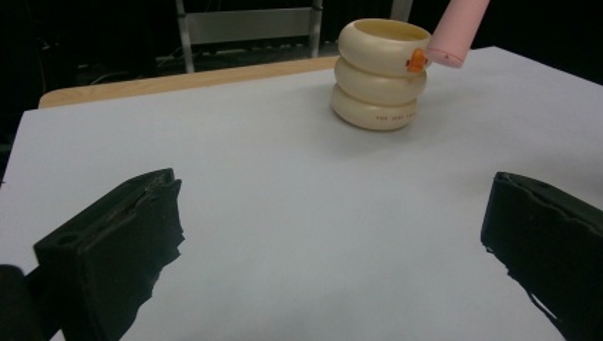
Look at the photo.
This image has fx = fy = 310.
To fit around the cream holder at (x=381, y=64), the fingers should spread 94 mm.
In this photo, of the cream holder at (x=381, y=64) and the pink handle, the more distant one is the cream holder.
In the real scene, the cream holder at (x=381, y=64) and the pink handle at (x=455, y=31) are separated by 82 mm, point to point.
